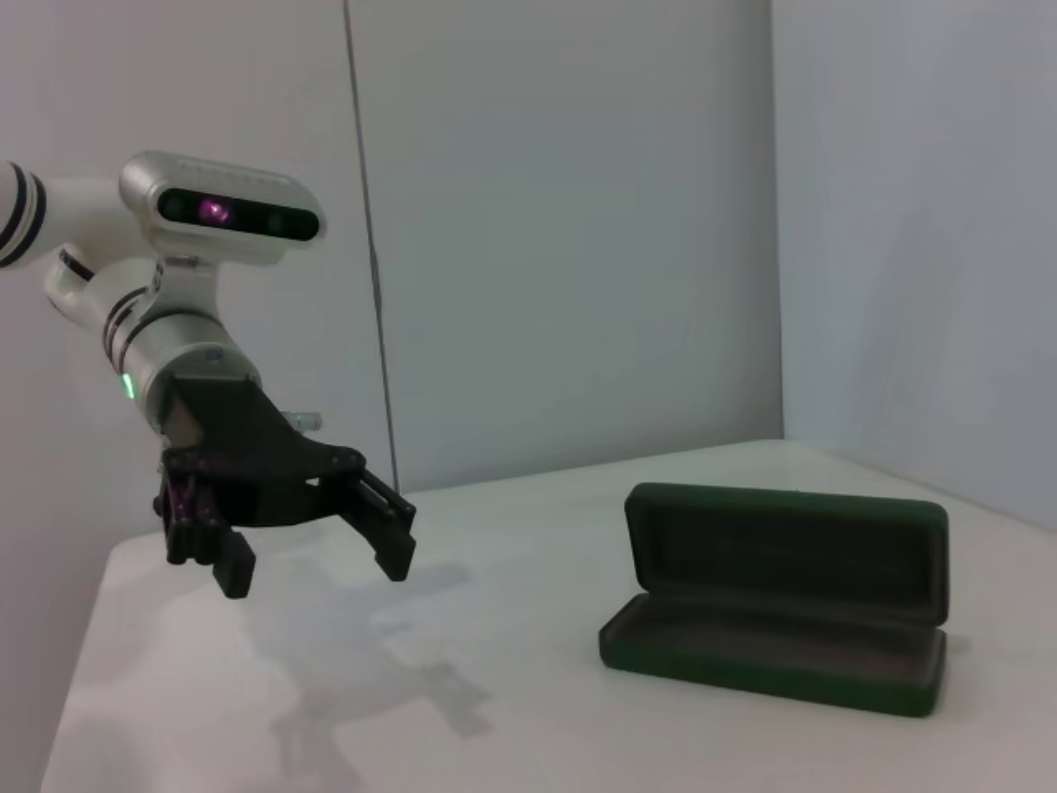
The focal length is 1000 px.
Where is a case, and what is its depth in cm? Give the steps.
Location: (777, 603)
Endpoints: (636, 567), (946, 613)
Span in pixels = √((946 − 636)² + (613 − 567)²) = 313 px
True span ≈ 16.2 cm
Distance = focal length × true span / span in pixels = 1000 × 16.2 / 313 = 51.8 cm
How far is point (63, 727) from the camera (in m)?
0.478
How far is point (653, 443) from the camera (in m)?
0.925
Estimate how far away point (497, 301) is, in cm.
84.9
